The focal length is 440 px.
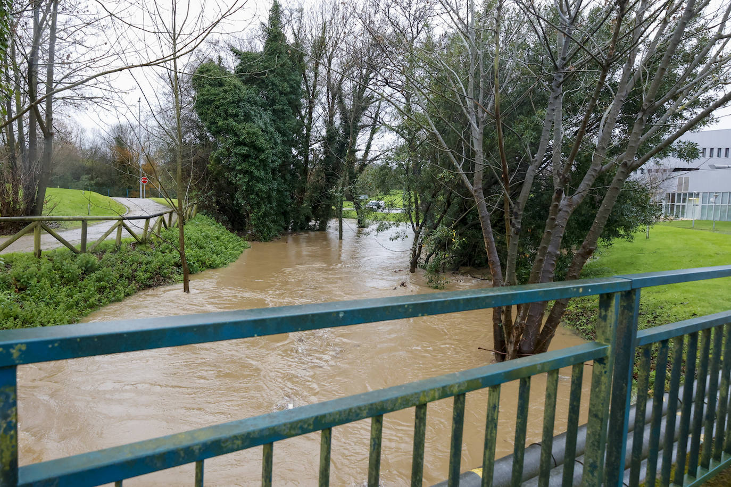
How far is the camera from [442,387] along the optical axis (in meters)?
1.20

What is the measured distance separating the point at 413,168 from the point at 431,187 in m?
0.76

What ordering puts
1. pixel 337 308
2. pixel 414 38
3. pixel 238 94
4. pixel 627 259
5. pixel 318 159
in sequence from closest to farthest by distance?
pixel 337 308
pixel 414 38
pixel 627 259
pixel 238 94
pixel 318 159

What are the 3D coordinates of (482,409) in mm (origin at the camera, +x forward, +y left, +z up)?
(5262, -1406, -2002)

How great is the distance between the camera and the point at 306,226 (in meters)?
23.7

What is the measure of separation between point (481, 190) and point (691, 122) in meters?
2.79

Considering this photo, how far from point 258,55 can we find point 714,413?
19.4m

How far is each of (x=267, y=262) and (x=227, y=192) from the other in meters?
6.66

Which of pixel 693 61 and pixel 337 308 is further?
pixel 693 61

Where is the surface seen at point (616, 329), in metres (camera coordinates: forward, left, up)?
(1.53, -0.88, -0.30)

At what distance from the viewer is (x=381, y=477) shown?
3.96 metres

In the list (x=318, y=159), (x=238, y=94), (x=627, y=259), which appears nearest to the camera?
(x=627, y=259)

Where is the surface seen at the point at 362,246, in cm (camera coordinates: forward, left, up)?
(1991, 13, -13)

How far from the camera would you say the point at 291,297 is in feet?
34.3

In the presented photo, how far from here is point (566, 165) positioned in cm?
479

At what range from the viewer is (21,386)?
5246 millimetres

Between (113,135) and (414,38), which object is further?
(113,135)

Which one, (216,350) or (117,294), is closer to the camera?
(216,350)

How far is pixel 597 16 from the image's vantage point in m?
5.89

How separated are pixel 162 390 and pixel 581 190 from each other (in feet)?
18.3

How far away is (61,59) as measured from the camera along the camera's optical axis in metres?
7.84

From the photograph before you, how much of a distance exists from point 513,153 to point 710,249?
7.39 metres

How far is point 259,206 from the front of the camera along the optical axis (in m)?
19.2
